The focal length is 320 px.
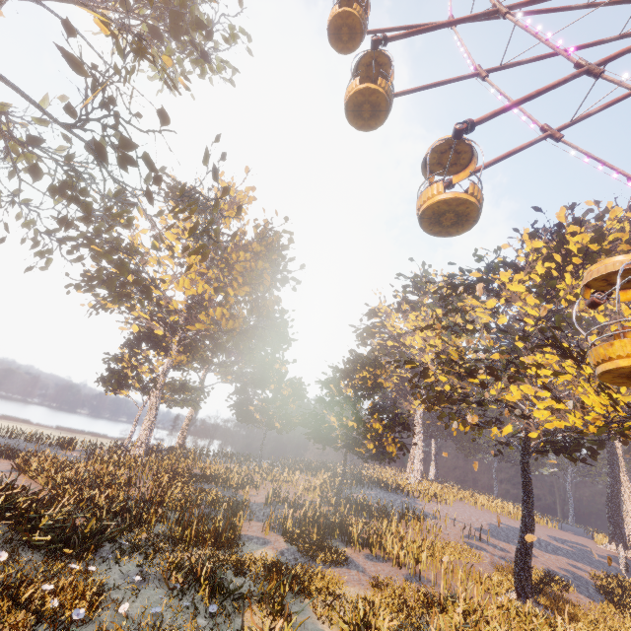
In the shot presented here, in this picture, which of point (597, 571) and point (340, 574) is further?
point (597, 571)

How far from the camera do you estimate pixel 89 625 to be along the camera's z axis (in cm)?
764

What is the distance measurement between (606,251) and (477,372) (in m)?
8.57

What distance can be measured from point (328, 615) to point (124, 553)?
7.51 m

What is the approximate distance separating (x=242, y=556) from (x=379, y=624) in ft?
19.6

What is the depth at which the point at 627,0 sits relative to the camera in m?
14.0

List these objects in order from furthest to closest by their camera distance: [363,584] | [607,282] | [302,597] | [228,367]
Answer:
[228,367] → [363,584] → [302,597] → [607,282]

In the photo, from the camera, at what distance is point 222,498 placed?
20.5 m

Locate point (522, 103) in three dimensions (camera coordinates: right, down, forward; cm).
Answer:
(589, -606, 900)

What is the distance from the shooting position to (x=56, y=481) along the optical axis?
18297 millimetres

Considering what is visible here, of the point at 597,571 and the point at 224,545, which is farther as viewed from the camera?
the point at 597,571

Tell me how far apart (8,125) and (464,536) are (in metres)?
40.8

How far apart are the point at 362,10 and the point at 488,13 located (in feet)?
16.8

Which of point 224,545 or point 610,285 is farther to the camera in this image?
point 224,545

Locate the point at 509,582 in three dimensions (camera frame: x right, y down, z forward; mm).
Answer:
(10295, 14172, 16766)

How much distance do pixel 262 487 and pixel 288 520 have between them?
9220 millimetres

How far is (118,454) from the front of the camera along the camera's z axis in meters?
26.9

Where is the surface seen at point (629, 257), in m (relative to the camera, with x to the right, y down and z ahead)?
(6.96, -1.28, 6.99)

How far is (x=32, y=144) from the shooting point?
18625 millimetres

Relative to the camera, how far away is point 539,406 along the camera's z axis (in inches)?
584

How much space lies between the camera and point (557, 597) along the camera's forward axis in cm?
1630

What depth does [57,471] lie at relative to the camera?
1981 centimetres

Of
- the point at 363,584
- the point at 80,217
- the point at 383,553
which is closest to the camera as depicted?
the point at 363,584
